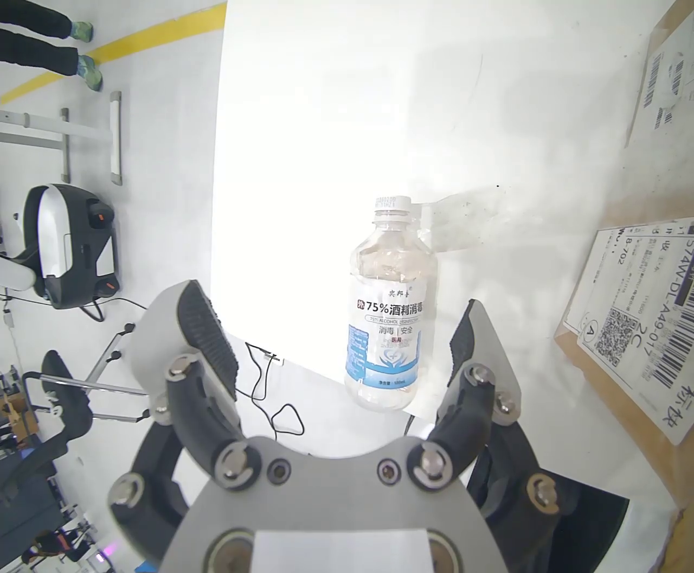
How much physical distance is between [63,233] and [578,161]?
6.290 feet

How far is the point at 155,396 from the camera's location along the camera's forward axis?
8.1 centimetres

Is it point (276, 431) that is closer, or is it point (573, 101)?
point (573, 101)

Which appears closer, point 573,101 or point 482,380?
point 482,380

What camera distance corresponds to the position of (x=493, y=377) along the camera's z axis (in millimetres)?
87

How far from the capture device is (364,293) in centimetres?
20.9

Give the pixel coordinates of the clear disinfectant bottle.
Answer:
(387, 314)

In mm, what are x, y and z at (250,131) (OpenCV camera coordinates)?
(-100, -180, 290)

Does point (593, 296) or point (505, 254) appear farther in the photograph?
point (505, 254)

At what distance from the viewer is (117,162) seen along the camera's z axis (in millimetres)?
1347

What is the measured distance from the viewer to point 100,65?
1.292 metres

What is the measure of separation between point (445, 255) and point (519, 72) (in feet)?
0.489

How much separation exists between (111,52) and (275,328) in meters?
1.966

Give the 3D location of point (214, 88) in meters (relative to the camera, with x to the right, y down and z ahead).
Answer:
(-0.506, -0.820, 1.012)

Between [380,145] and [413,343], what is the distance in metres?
0.180

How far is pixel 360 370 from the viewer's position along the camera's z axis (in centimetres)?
22.0

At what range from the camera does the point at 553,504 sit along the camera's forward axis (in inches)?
2.44

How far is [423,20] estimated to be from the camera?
0.655 feet
